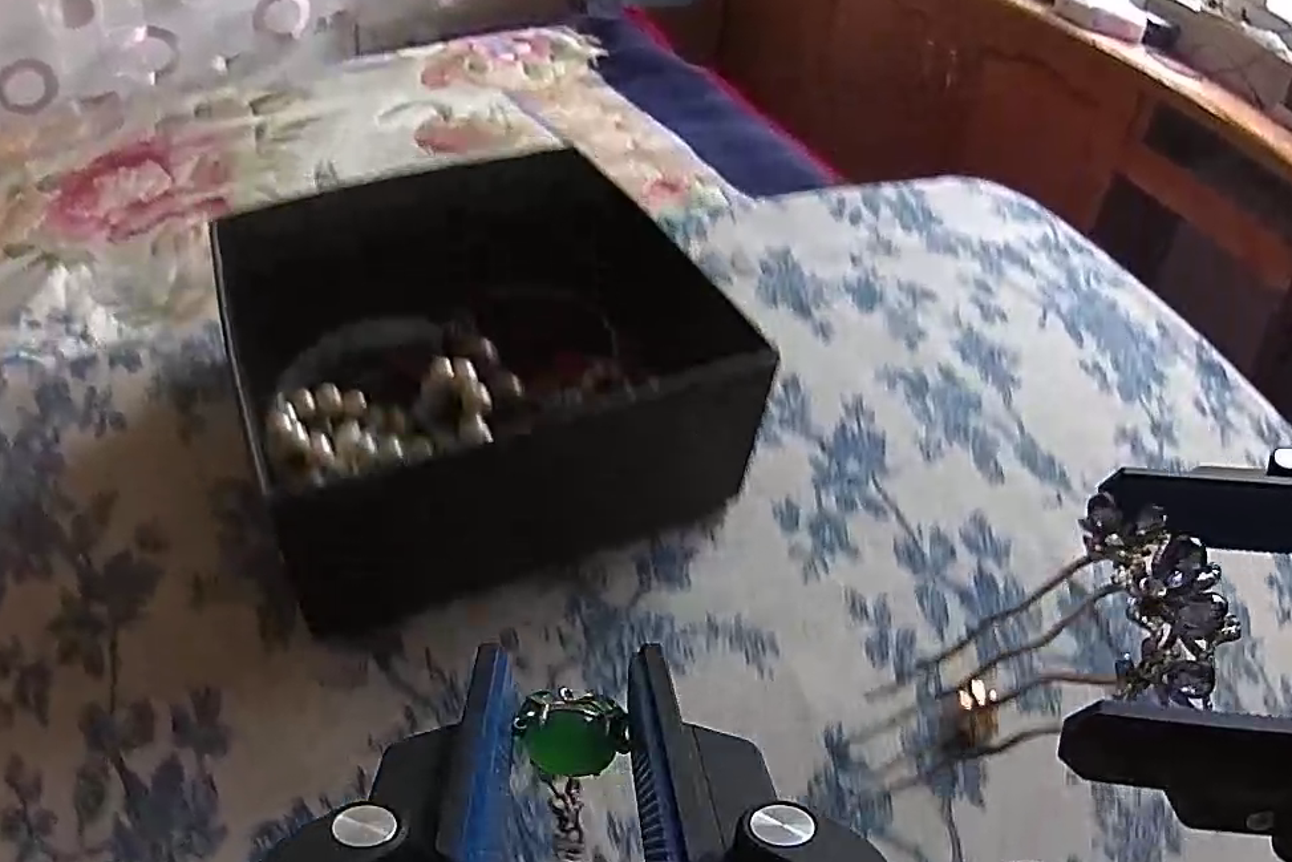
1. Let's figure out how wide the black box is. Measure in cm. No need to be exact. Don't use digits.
Thirteen centimetres.
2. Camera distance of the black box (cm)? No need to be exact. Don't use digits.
Eighteen centimetres.
